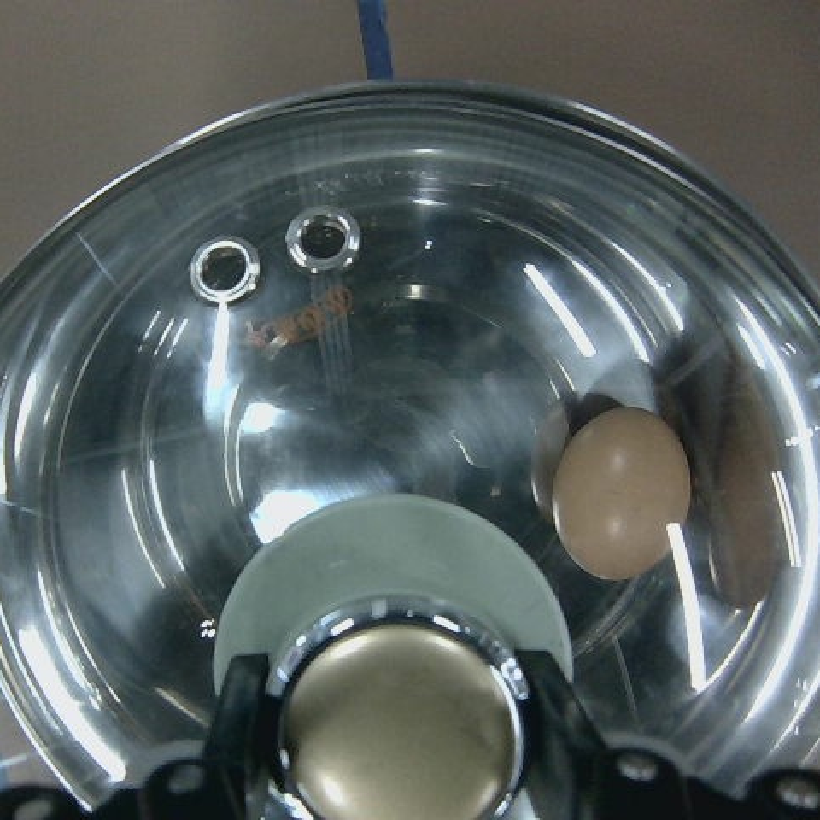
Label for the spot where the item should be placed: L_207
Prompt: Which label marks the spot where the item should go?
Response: The item should go to the spot labelled L_207.

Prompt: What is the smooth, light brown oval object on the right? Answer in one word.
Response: Egg

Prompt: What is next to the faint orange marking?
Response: Two small shiny rings are next to the faint orange marking.

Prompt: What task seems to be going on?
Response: Gripping a round knob

Prompt: What depth does the camera see the beige knob at (395, 718) at? Tell me briefly.
Response: Depth: 13.2cm.

